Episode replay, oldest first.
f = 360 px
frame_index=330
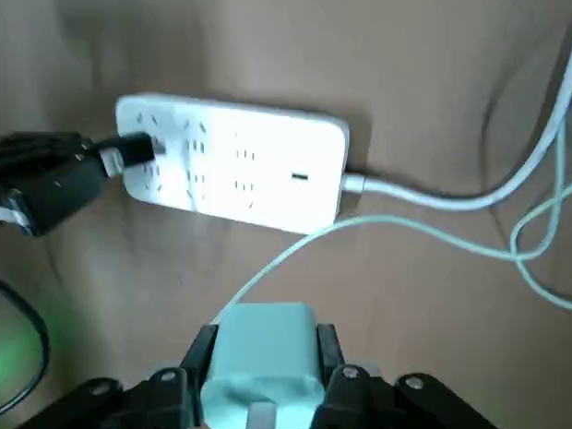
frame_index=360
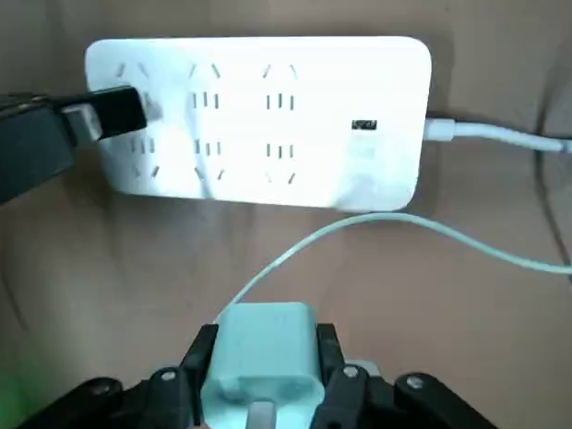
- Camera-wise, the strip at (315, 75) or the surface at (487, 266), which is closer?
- The strip at (315, 75).
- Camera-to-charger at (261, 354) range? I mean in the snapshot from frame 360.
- 12.2 centimetres.
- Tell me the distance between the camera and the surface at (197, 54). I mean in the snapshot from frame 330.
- 27.5 centimetres.
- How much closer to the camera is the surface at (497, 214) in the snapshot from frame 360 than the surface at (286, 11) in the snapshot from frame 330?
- 3.6 centimetres.
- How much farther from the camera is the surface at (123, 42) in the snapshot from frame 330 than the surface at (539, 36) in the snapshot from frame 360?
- 10.7 centimetres.
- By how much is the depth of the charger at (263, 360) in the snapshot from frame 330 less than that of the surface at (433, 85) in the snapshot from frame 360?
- 6.9 centimetres.
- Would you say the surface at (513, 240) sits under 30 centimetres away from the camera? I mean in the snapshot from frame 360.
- Yes.
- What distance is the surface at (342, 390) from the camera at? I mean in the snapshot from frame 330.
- 9.7 centimetres.
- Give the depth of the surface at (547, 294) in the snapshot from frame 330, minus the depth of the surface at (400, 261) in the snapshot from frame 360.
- 4.9 centimetres.
